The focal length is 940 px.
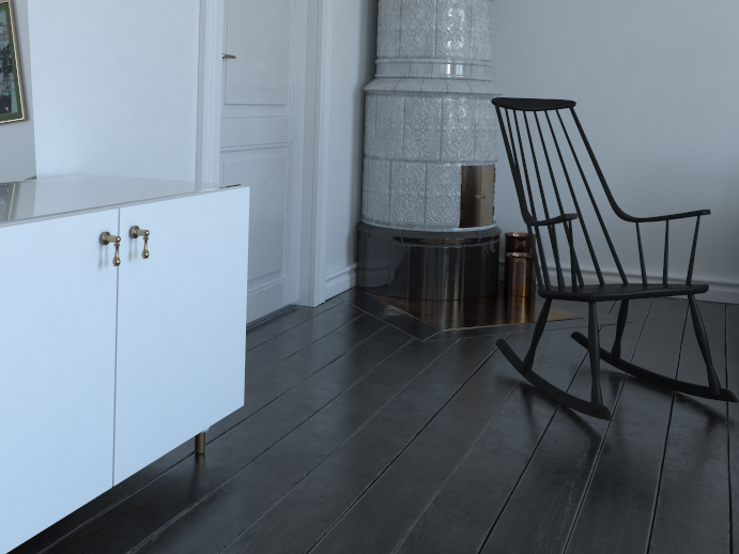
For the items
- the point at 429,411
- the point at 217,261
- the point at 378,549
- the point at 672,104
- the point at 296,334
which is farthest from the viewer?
the point at 672,104

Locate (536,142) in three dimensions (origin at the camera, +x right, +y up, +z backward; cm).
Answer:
(91, 72, -505)

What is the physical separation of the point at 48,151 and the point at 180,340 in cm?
73

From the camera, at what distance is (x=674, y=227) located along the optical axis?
4873 millimetres

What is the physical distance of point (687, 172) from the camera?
4.80 m

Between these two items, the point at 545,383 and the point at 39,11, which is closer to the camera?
the point at 39,11

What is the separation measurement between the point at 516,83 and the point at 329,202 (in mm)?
1279

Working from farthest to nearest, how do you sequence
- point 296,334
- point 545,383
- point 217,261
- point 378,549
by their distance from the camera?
1. point 296,334
2. point 545,383
3. point 217,261
4. point 378,549

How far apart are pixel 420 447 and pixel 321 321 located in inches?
59.1

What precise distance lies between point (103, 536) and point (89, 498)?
16 cm

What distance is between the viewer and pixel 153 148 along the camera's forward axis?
3.12 m

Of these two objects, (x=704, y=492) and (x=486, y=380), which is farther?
(x=486, y=380)

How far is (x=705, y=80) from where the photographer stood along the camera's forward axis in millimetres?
4689

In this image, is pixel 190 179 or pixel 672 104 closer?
pixel 190 179

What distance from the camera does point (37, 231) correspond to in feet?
5.94

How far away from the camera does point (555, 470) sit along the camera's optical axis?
8.66ft

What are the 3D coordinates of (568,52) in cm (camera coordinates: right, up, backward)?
(106, 119, -490)

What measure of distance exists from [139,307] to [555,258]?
1.50 metres

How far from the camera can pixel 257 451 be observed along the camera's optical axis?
2.71 metres

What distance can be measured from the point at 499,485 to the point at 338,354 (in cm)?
126

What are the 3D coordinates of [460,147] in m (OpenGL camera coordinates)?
(0.45, 0.64, -4.59)

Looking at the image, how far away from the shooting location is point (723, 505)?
8.04 feet

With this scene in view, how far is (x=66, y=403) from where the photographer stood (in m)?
1.97
